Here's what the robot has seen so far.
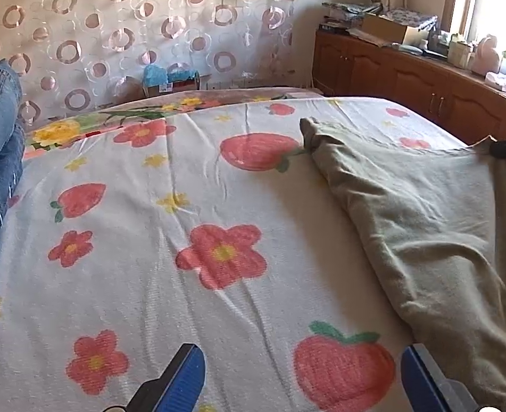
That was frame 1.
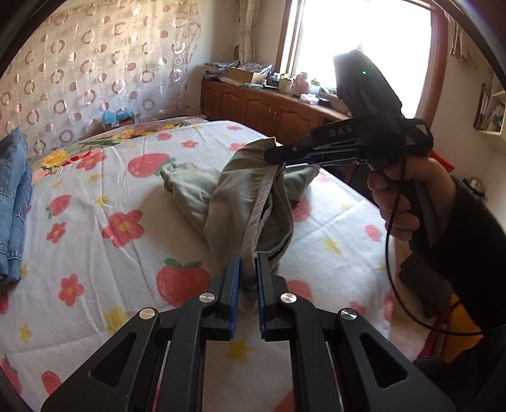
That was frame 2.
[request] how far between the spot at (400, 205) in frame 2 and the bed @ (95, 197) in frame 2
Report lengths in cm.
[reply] 36 centimeters
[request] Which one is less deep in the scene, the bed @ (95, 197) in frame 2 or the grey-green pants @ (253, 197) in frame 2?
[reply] the grey-green pants
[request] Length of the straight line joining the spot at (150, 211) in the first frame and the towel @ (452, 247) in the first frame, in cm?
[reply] 20 centimeters
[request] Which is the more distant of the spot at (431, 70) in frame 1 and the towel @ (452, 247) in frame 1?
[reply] the spot at (431, 70) in frame 1
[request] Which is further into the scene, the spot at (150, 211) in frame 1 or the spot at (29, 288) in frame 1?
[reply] the spot at (150, 211) in frame 1
